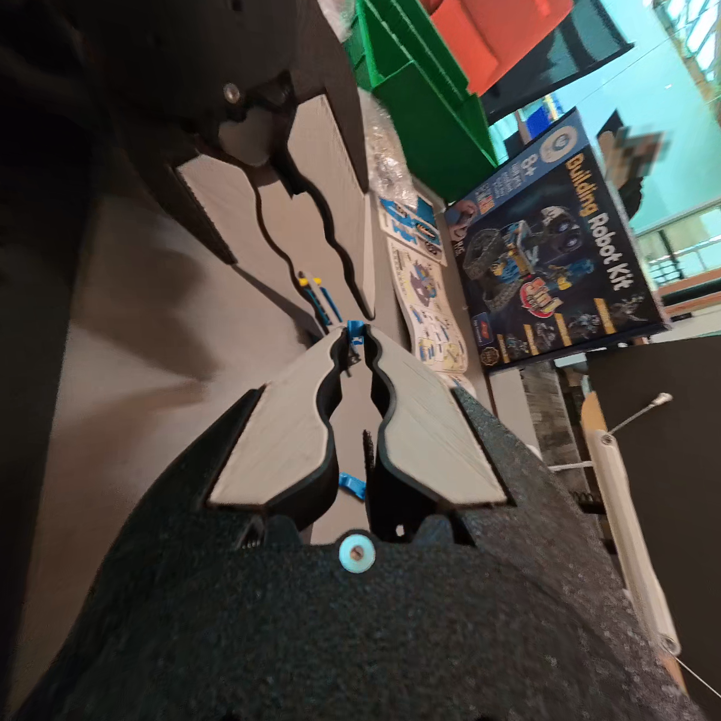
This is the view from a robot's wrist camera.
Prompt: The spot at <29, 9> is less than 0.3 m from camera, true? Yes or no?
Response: Yes.

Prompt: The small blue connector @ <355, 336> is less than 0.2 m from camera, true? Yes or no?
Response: Yes.

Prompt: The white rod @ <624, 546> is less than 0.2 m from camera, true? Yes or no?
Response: No.

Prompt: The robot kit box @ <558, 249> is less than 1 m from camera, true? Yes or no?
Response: Yes.

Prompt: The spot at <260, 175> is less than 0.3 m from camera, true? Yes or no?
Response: Yes.

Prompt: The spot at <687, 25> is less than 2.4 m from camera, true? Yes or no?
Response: No.

